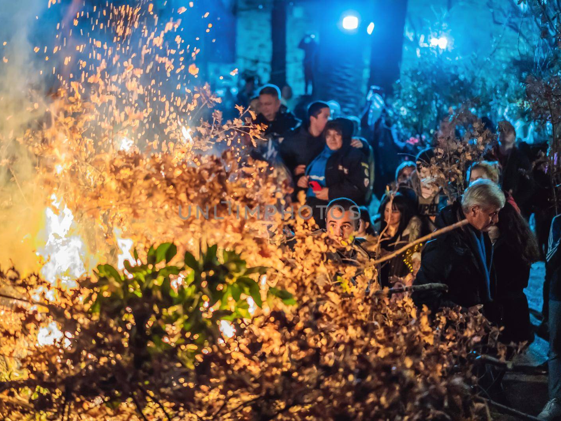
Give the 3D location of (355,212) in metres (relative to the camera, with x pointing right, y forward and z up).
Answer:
(0.53, 4.19, -0.01)

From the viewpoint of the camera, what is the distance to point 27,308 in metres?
2.18

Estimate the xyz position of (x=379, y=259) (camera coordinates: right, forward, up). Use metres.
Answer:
(0.44, 2.65, -0.22)

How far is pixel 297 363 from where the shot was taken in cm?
186

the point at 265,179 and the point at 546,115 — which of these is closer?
the point at 265,179

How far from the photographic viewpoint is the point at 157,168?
2.25 metres

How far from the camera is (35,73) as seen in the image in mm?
6607

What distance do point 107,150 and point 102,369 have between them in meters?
3.95

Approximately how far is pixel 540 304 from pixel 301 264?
436 centimetres

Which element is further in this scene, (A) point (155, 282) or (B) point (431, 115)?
(B) point (431, 115)

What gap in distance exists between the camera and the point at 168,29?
9.80 m

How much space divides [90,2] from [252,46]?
470 centimetres

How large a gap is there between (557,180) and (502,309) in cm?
166

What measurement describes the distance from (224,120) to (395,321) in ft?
21.8

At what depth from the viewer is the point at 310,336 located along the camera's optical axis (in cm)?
199

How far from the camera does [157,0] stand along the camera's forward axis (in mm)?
9593

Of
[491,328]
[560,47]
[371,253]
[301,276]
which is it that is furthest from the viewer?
[560,47]

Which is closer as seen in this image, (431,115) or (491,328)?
(491,328)

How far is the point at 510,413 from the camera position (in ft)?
11.0

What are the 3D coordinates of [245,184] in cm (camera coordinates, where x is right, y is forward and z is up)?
(-16, 272, 12)

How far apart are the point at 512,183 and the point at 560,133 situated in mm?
764

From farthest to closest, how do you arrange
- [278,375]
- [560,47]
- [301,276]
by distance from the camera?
[560,47] > [301,276] > [278,375]

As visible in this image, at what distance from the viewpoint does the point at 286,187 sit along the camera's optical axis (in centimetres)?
247
